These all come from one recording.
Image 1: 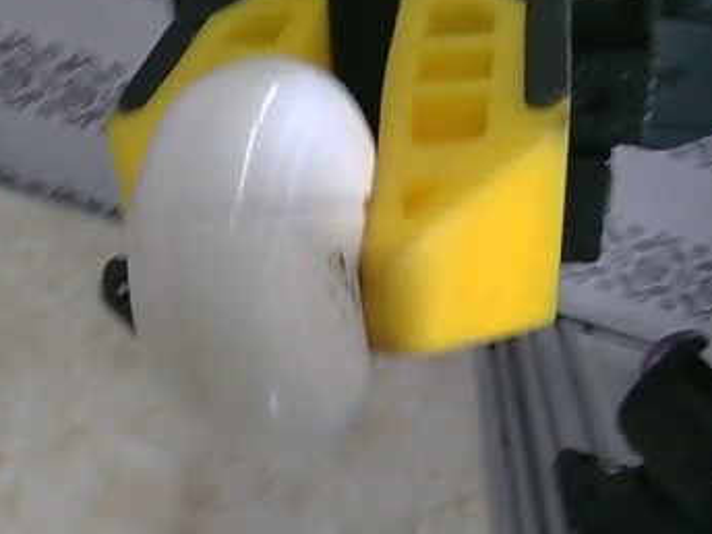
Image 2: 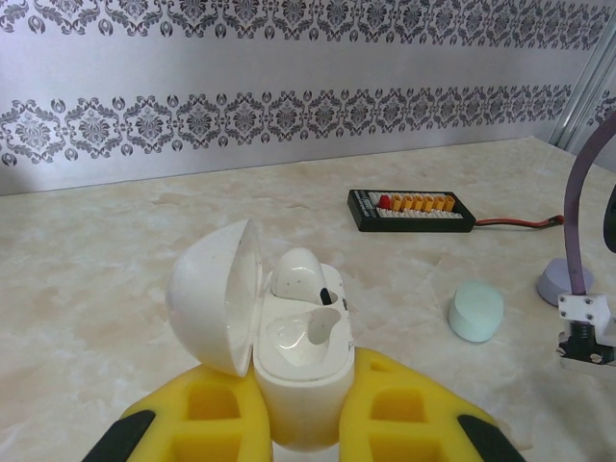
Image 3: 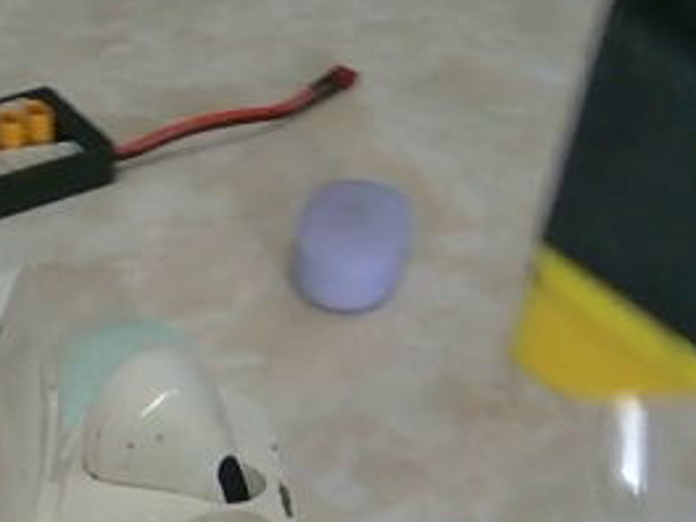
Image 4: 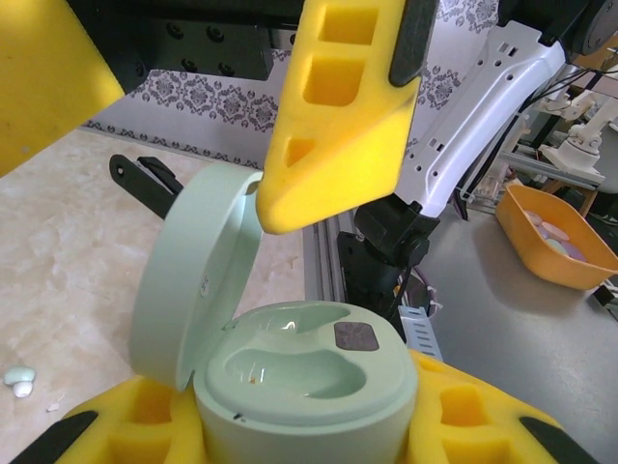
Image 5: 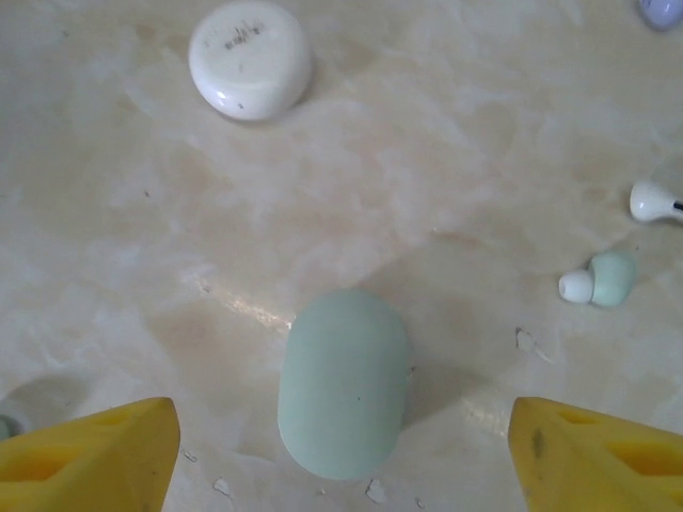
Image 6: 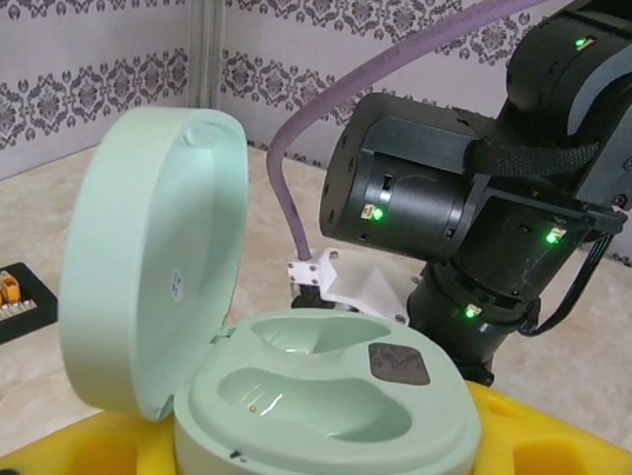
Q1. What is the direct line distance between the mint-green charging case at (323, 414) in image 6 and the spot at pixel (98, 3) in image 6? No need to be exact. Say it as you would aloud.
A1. Six hundred ninety-six millimetres

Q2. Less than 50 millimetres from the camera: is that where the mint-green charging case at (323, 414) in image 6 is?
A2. Nope

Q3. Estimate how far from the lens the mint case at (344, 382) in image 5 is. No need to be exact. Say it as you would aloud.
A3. One hundred fifty-six millimetres

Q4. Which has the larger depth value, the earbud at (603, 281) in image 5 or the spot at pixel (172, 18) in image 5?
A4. The spot at pixel (172, 18) in image 5

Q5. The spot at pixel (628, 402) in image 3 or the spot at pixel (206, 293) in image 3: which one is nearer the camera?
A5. The spot at pixel (628, 402) in image 3

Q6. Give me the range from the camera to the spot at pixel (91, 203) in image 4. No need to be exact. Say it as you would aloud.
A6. Four hundred ninety-one millimetres

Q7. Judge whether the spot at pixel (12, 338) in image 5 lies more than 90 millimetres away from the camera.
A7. Yep

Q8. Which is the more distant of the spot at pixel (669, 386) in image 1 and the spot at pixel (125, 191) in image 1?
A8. The spot at pixel (669, 386) in image 1

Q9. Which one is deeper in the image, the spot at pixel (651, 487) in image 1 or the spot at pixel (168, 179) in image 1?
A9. The spot at pixel (651, 487) in image 1

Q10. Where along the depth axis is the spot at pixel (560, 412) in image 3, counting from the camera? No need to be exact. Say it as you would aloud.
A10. Three hundred fifty-four millimetres

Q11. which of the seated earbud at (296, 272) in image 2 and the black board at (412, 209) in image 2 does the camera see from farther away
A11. The black board

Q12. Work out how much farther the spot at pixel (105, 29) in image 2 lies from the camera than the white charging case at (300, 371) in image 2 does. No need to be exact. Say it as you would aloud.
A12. Three hundred sixteen millimetres

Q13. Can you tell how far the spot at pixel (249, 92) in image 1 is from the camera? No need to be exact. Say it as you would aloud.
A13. Ninety-one millimetres

